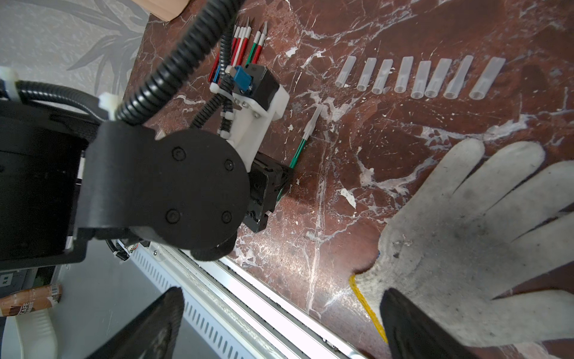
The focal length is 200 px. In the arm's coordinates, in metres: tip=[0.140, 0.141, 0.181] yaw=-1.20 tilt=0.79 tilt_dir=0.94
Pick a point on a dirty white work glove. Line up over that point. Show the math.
Dirty white work glove: at (465, 232)
Spot straight below the gripper: (350, 249)
Error right in the image ~ 0.110 m
Error up in the image ~ 0.023 m
Image right, in the arm's axes = (cos(yaw), sin(yaw)) = (cos(-1.20), sin(-1.20)) = (0.362, -0.932)
Image up, in the arm's axes = (-sin(yaw), cos(yaw)) = (0.932, 0.362)
Move = error right * image right + error up * image up = 0.110 * (0.362, -0.932) + 0.023 * (0.932, 0.362) = (0.061, -0.094) m
Target = tip + move = (0.140, 0.141) + (0.061, -0.094) = (0.201, 0.047) m
Length of the move = sqrt(0.061**2 + (-0.094)**2) = 0.112 m
Lined up before the move (within 0.02 m)? 0.112 >= 0.02, so no
